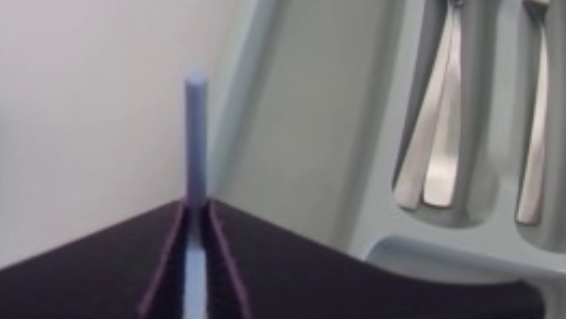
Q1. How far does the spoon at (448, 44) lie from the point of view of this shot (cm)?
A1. 27.9 centimetres

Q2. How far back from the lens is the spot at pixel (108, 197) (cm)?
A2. 26.6 centimetres

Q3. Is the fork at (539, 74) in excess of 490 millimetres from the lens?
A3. no

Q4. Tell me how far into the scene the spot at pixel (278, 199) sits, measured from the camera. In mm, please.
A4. 264 millimetres

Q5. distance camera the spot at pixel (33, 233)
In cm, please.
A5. 26.0 centimetres

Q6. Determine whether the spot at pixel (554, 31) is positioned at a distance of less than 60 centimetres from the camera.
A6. yes

